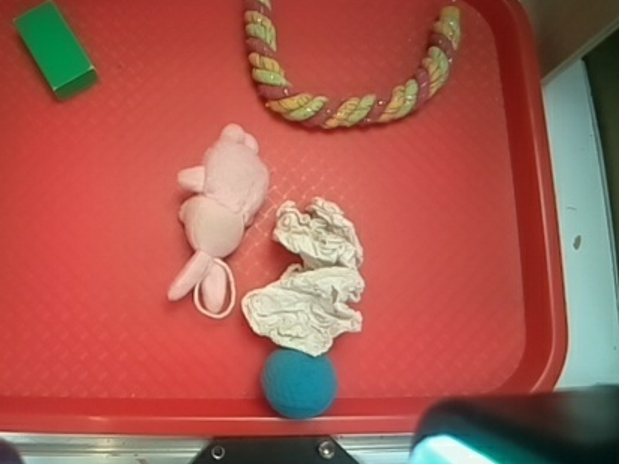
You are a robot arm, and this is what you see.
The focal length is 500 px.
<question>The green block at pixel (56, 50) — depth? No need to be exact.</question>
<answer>About 29 cm.</answer>
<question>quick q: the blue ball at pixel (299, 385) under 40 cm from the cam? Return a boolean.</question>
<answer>True</answer>
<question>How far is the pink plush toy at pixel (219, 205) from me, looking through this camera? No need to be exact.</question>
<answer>About 26 cm.</answer>
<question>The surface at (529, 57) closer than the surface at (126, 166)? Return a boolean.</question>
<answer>False</answer>
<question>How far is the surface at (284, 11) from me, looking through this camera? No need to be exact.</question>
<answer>About 33 cm.</answer>
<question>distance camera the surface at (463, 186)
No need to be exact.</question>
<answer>About 32 cm.</answer>
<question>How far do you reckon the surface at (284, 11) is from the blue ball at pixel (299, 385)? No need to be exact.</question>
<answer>About 23 cm.</answer>
